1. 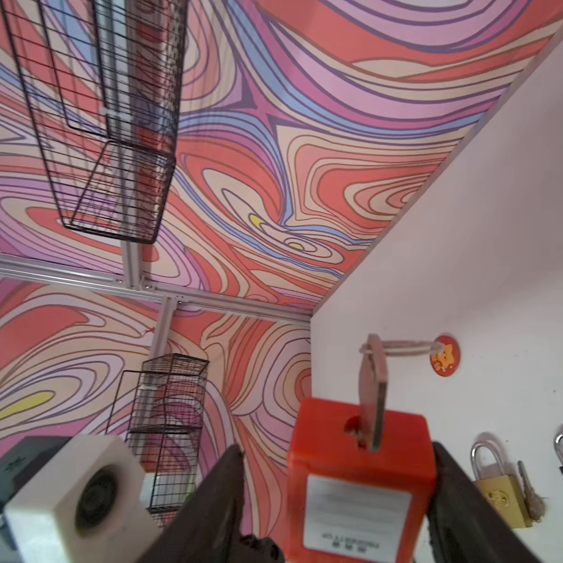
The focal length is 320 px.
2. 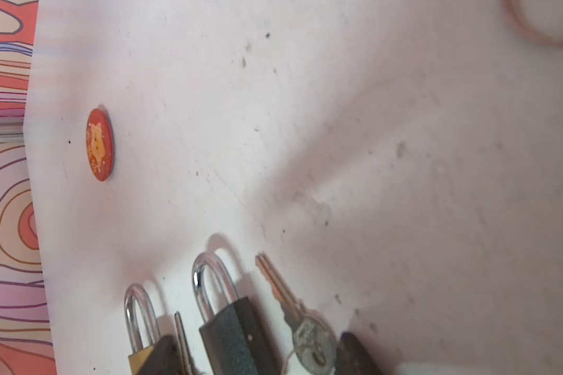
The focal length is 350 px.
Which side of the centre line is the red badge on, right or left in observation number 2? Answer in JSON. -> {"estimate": "left"}
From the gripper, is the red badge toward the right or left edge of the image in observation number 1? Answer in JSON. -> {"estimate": "right"}
